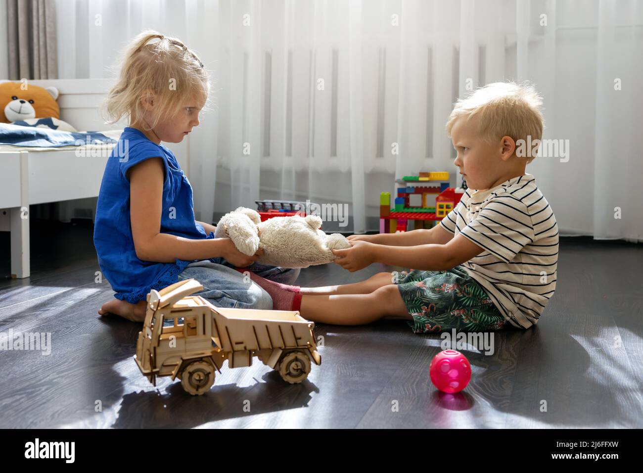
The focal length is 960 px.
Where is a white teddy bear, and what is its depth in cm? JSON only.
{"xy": [281, 238], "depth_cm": 196.8}
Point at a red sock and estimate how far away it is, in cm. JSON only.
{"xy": [278, 292], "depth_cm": 201.9}
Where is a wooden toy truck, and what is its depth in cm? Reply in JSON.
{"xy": [218, 338], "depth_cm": 162.7}
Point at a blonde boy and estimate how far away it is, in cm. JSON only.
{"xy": [468, 241], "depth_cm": 188.6}
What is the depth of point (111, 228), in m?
1.99
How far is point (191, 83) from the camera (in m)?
1.98
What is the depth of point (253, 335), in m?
1.64
